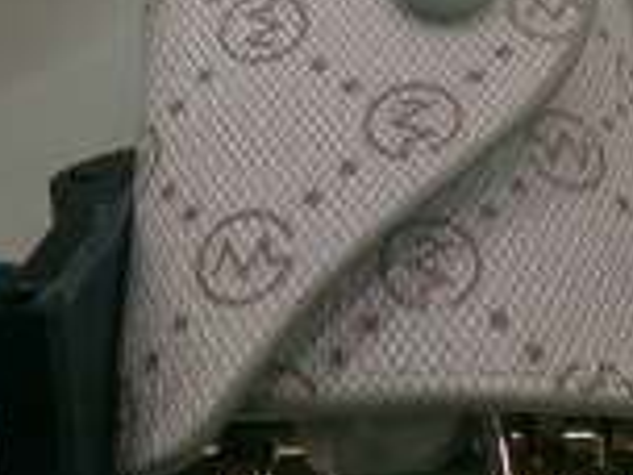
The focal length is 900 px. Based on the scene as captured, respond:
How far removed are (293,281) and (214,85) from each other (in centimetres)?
2.4

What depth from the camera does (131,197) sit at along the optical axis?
96 millimetres

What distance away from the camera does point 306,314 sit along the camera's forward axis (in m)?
0.09

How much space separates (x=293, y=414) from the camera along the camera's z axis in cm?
8.5

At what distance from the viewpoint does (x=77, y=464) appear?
79 mm

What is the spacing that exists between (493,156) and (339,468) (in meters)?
0.04

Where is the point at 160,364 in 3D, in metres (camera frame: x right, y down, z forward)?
(-0.015, 0.012, 0.087)

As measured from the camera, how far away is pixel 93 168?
10.3 centimetres

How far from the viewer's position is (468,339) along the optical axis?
8.5 cm

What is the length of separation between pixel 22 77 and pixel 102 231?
0.07 meters

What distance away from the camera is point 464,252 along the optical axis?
8.8 cm

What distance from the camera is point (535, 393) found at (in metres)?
0.08

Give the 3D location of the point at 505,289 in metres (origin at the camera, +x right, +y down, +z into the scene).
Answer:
(0.018, 0.005, 0.087)

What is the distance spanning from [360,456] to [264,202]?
27mm

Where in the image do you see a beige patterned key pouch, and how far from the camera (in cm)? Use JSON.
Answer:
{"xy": [406, 168], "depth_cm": 8.8}
